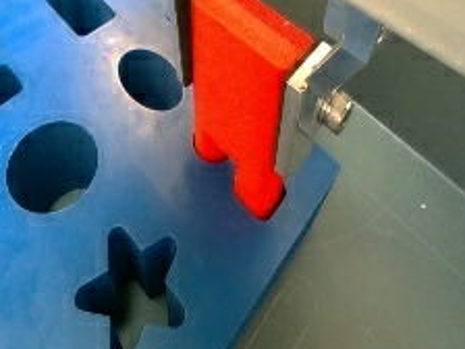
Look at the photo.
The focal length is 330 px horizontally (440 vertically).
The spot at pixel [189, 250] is 49mm above the table.
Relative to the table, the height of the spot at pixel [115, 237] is 44mm.
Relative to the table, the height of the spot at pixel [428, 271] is 0mm.
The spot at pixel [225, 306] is 50mm above the table.
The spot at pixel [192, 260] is 49mm above the table.
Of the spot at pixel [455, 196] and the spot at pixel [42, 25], the spot at pixel [42, 25] is higher.
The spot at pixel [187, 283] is 50mm above the table.
